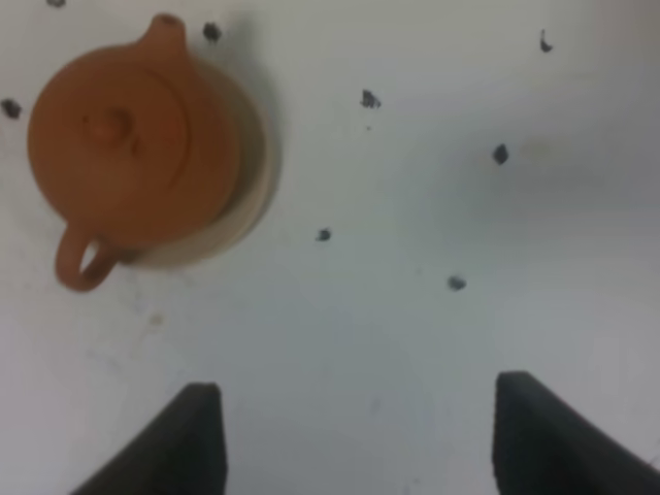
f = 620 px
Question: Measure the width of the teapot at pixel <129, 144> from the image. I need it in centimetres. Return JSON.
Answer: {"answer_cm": 8.4}

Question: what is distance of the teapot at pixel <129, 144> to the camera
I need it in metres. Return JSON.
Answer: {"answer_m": 0.243}

